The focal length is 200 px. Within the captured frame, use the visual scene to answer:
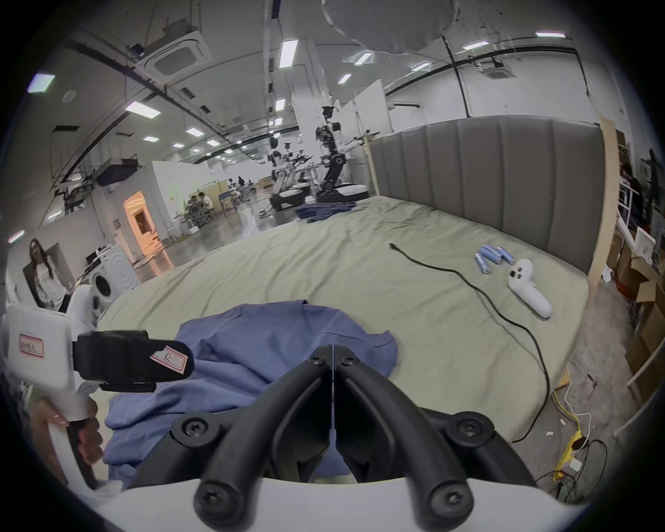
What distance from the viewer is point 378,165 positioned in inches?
39.35

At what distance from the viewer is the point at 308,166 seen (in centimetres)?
352.7

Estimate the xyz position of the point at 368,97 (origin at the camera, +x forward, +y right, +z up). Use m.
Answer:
(2.207, 0.538, 2.520)

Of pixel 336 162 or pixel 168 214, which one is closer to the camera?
pixel 336 162

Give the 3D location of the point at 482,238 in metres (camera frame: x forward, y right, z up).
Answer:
(0.448, 0.423, 0.078)

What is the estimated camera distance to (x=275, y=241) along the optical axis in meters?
0.81

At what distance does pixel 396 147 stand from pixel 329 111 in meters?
2.06

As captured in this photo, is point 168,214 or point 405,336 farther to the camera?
point 168,214

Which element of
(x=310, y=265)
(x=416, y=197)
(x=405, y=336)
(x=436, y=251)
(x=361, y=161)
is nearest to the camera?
(x=405, y=336)

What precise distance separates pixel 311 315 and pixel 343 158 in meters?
2.58

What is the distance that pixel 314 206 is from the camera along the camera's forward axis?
104.8 cm

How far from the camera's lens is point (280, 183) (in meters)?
3.85

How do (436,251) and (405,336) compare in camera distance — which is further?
(436,251)

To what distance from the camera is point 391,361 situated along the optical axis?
0.795 feet

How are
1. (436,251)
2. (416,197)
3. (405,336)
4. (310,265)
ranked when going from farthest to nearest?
(416,197) → (310,265) → (436,251) → (405,336)

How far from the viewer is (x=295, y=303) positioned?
0.37m

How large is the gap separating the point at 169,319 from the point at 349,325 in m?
0.54

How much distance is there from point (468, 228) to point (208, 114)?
9.09m

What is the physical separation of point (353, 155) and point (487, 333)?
4065 mm

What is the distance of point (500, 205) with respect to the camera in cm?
42.8

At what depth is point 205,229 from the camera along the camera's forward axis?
5056 millimetres

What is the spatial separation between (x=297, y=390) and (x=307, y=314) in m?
0.28

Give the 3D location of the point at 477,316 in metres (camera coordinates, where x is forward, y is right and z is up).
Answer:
(0.260, 0.238, -0.082)
